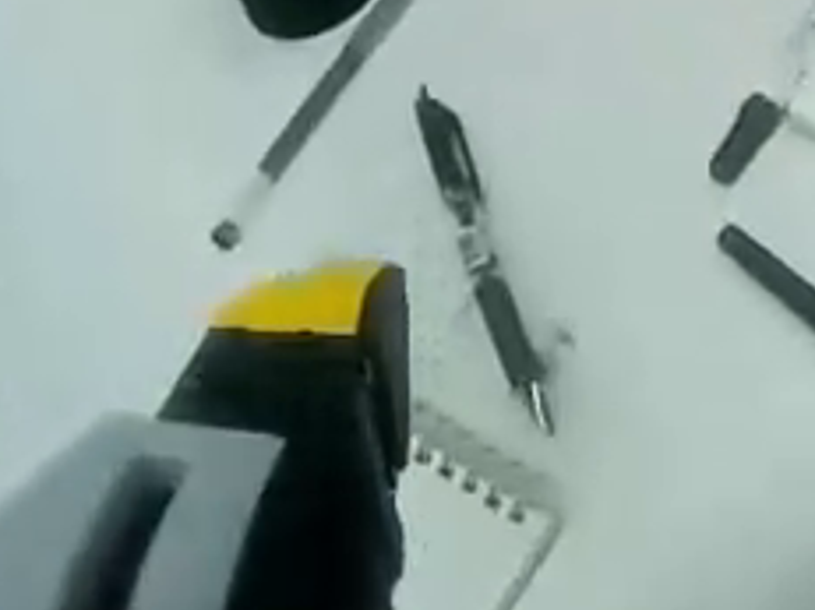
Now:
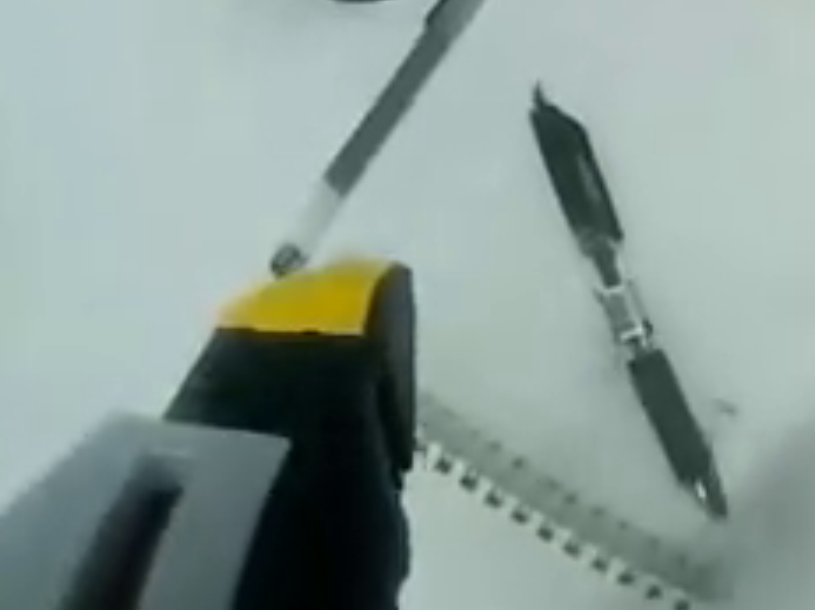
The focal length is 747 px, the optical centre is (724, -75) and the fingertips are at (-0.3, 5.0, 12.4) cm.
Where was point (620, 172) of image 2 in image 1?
[486, 146]
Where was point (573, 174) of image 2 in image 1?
[446, 150]
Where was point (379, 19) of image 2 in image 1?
[312, 50]
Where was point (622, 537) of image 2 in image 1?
[464, 445]
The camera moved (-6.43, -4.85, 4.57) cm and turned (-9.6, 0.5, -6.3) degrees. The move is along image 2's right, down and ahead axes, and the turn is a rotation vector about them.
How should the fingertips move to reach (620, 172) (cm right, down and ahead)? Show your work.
Same point in image 1: (486, 146)
Lens distortion: large, but it mostly cancels out here
Corrected for the turn = (486, 146) rotated by (9.6, -0.5, 6.3) degrees = (471, -11)
Disparity in y = -11 - 172 = -183 px
Pixels from centre = -11 - (-75) = 64 px
Depth = (focal length * move down - pixels from centre * move ahead) / disparity = (747 * (-4.85) - 64 * 4.57) / (-183) = (-3622.95 - 292.48) / (-183) = -3915.43 / (-183) = 21.4 cm
Right of the camera: about -3.1 cm
Down from the camera: about 7.4 cm
Offset = (right, down, depth) - fingertips = (-3.1, 7.4, 21.4) - (-0.3, 5.0, 12.4) = (-2.8, 2.4, 9.0) cm
Is that point where the fingertips would close? no
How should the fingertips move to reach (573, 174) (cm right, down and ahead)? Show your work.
Same point in image 1: (446, 150)
Lens distortion: large, but it mostly cancels out here
Corrected for the turn = (446, 150) rotated by (9.6, -0.5, 6.3) degrees = (432, -11)
Disparity in y = -11 - 174 = -185 px
Pixels from centre = -11 - (-75) = 64 px
Depth = (focal length * move down - pixels from centre * move ahead) / disparity = (747 * (-4.85) - 64 * 4.57) / (-185) = (-3622.95 - 292.48) / (-185) = -3915.43 / (-185) = 21.2 cm
Right of the camera: about -4.5 cm
Down from the camera: about 7.4 cm
Offset = (right, down, depth) - fingertips = (-4.5, 7.4, 21.2) - (-0.3, 5.0, 12.4) = (-4.2, 2.4, 8.8) cm
Is that point where the fingertips would close? no
